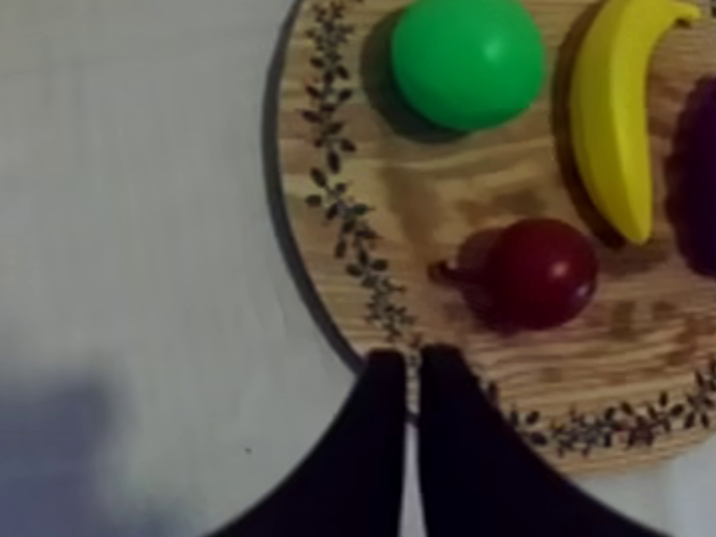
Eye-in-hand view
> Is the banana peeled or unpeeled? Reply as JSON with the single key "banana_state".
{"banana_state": "unpeeled"}
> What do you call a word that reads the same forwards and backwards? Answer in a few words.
A palindrome
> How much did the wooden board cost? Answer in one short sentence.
I can't tell its price from the photo.
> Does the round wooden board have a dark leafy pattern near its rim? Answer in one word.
Yes
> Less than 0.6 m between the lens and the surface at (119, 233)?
Yes
